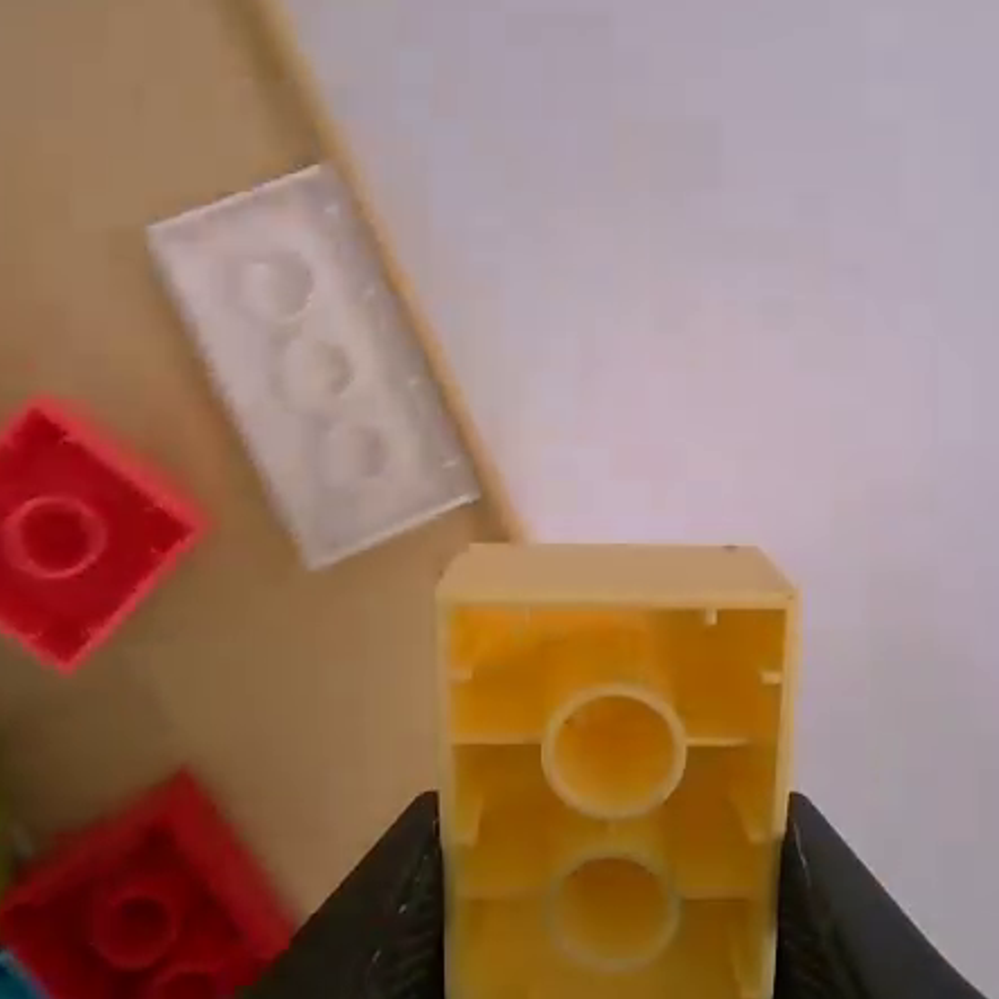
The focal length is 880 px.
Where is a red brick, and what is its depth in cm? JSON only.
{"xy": [52, 535], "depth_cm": 13.9}
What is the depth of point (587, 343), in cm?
18.2
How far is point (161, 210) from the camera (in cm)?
15.6
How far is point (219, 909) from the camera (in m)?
0.150
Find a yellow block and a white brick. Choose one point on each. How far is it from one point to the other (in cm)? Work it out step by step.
Yellow block: at (614, 842), depth ≈ 8.2 cm
White brick: at (312, 364), depth ≈ 15.6 cm
Gap in the image plane ≈ 7.8 cm
Depth gap = 15.6 - 8.2 = 7.4 cm
Distance = sqrt(gap in the image plane^2 + depth gap^2) = sqrt(7.8^2 + 7.4^2) = 10.8 cm
